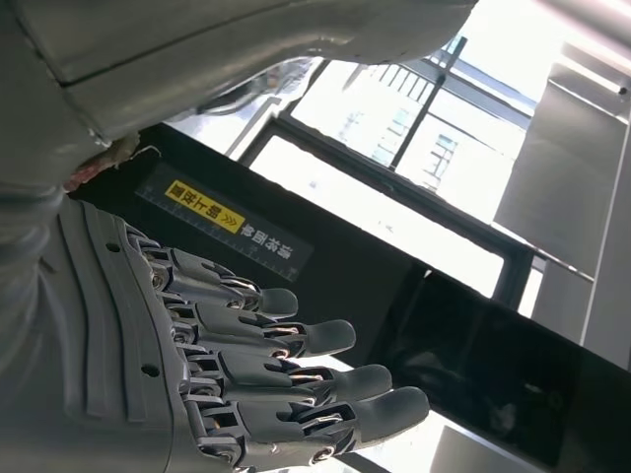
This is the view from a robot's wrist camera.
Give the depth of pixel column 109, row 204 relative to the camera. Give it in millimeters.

444

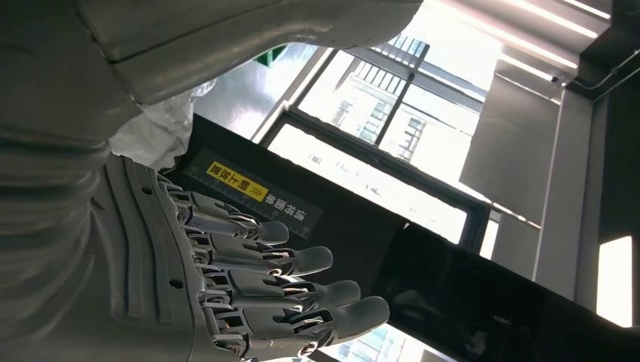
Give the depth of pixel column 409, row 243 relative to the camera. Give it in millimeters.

429

